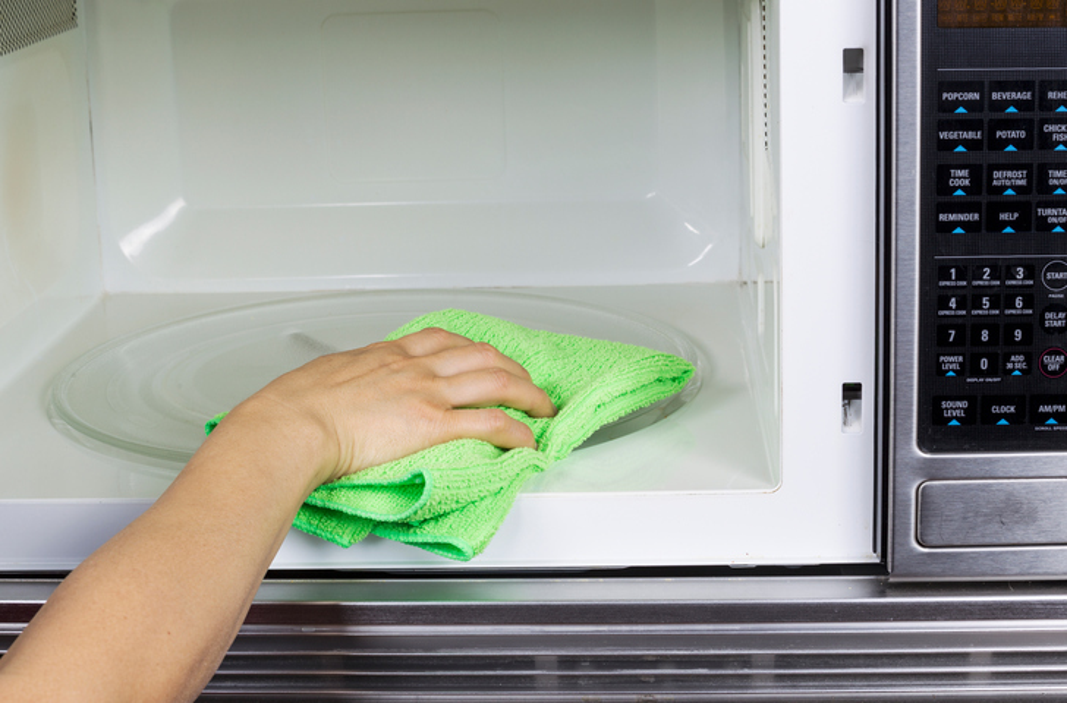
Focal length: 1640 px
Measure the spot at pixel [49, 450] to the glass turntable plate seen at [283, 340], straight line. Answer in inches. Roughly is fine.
roughly 8 in
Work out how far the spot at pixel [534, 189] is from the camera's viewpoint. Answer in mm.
roughly 1083 mm
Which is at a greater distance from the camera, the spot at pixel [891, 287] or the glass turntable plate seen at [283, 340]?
the glass turntable plate seen at [283, 340]
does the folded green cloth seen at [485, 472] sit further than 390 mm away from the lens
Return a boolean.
true
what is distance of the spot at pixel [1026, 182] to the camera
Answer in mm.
roughly 713 mm
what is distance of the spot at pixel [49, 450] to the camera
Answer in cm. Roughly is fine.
roughly 83 cm
